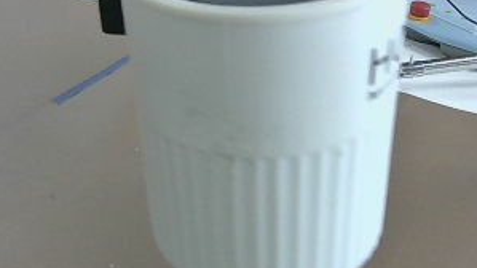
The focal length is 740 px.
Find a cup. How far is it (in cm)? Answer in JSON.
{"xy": [265, 66], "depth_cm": 16.9}
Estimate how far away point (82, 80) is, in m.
0.623
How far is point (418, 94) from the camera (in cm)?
88.3
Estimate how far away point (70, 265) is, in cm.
42.5
